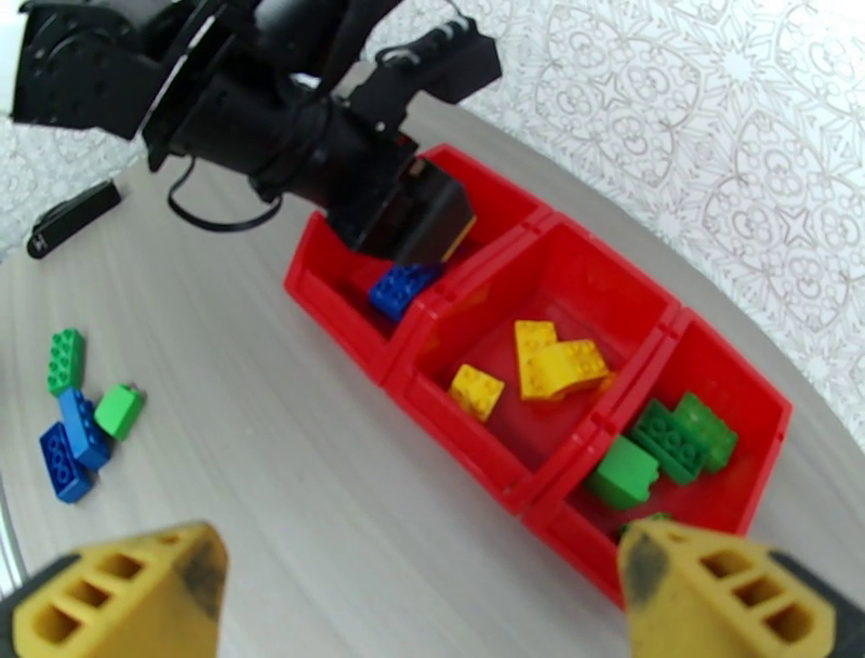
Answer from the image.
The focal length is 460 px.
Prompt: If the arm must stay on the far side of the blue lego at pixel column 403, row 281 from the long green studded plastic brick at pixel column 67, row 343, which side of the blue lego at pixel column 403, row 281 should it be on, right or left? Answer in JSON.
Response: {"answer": "right"}

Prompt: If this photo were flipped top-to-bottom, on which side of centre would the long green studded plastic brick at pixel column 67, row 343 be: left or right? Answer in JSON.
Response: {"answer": "left"}

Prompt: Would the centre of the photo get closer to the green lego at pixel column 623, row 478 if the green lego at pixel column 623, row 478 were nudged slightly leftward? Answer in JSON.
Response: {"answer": "yes"}

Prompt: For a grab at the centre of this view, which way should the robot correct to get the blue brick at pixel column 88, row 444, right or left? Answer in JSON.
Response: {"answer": "left"}

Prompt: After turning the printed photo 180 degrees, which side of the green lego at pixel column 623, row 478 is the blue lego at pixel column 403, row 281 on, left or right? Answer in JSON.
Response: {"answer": "right"}

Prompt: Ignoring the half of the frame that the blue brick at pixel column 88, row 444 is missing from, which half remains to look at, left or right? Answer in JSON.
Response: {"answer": "left"}

